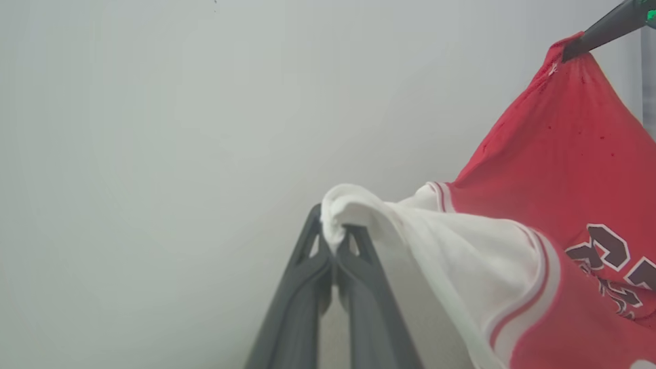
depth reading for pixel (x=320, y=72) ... 630 millimetres
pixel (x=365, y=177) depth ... 707 millimetres
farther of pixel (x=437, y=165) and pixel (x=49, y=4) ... pixel (x=437, y=165)
